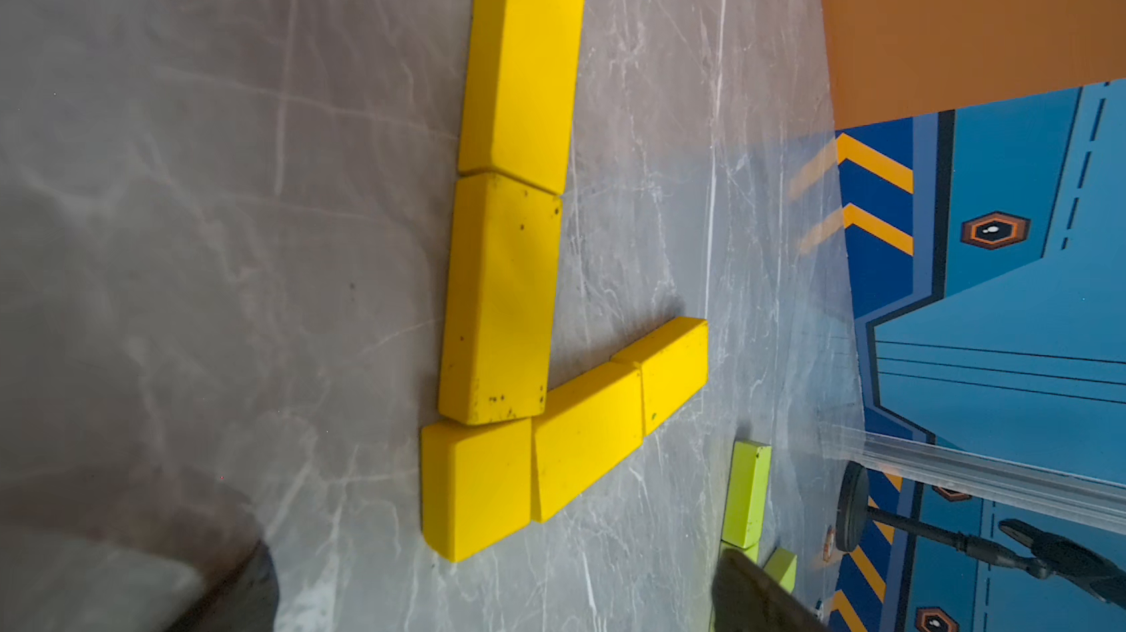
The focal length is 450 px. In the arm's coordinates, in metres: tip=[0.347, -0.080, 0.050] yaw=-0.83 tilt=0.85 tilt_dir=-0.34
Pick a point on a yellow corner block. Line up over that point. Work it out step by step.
Yellow corner block: pixel (475, 482)
Spot straight below the gripper: (428, 527)
Gap right in the picture: about 0.012 m
Gap up in the picture: about 0.010 m
Picture right, in the arm's axes = (cos(yaw), sin(yaw)) = (cos(-0.83), sin(-0.83)) = (0.675, -0.738)
Picture up, in the arm's axes = (-sin(yaw), cos(yaw)) = (0.738, 0.675)
Move = gap right * picture right + gap up * picture up = 0.012 * (0.675, -0.738) + 0.010 * (0.738, 0.675) = (0.015, -0.002) m
New position = tip + move = (0.347, -0.080) + (0.015, -0.002) = (0.362, -0.082) m
Distance to move = sqrt(0.015^2 + (-0.002)^2) = 0.015 m
Lined up already (within 0.02 m)? 0.015 < 0.02, so yes
